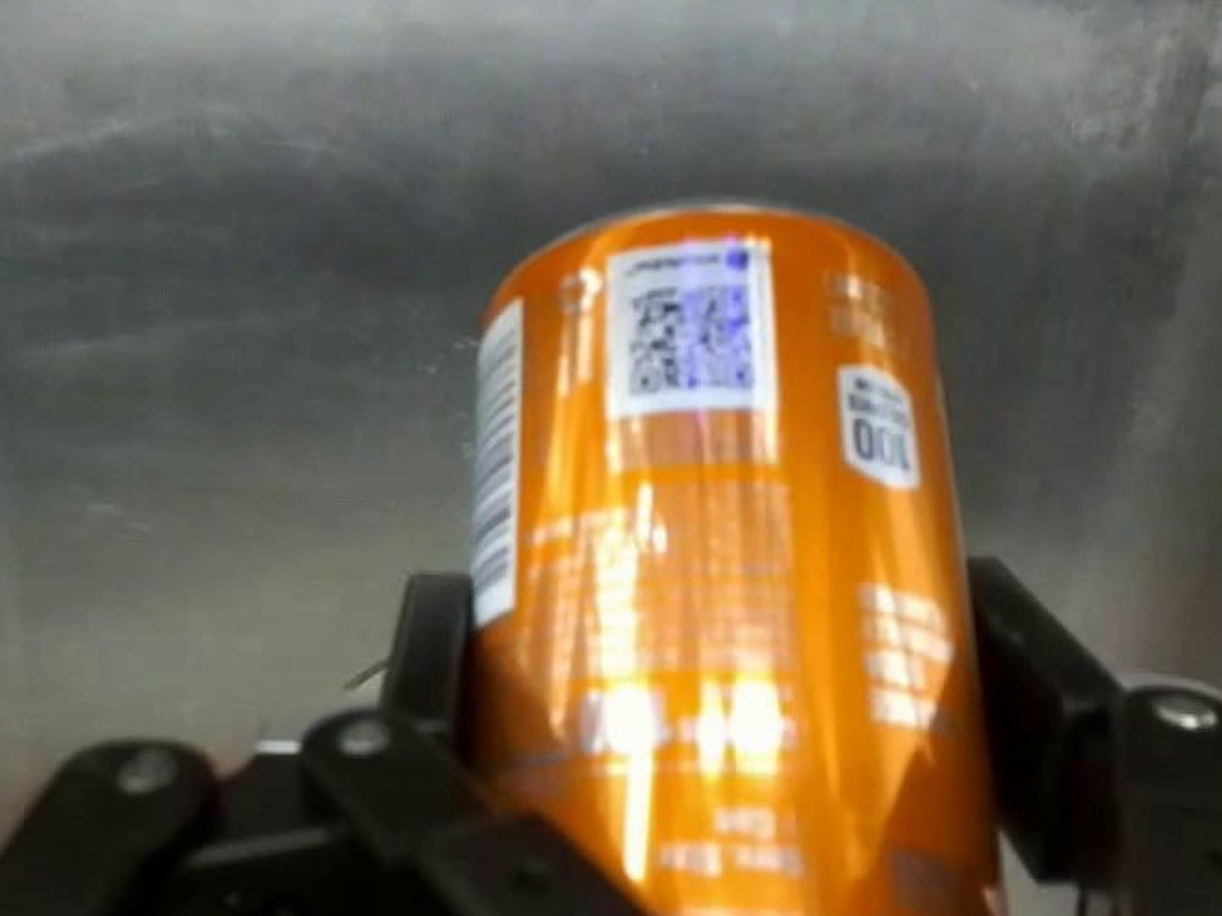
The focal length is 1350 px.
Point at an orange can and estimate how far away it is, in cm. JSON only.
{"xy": [724, 649], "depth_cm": 13.1}
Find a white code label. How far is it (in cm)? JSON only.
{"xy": [879, 427], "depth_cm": 14.5}
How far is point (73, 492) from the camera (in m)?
0.353
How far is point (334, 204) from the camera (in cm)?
31.9
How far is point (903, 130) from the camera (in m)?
0.311
